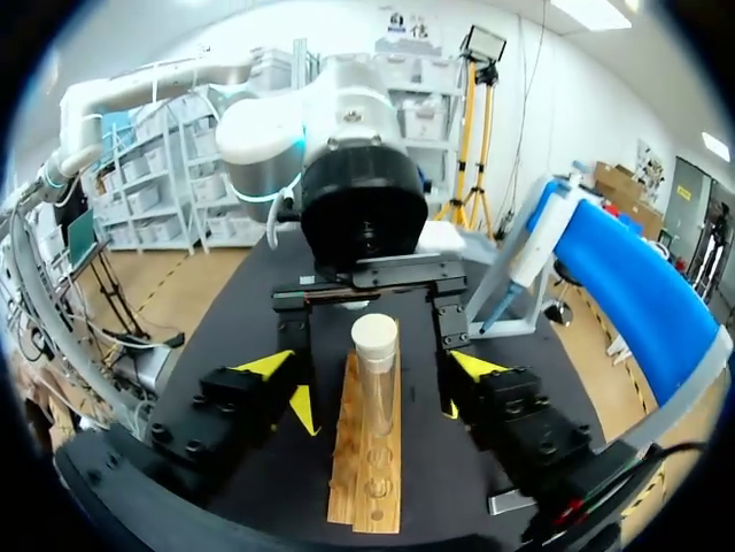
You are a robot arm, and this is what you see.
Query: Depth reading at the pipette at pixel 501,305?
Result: 25 cm
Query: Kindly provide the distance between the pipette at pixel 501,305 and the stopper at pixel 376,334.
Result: 21 cm
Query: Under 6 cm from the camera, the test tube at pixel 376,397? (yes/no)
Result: no
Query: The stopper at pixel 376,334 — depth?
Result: 11 cm
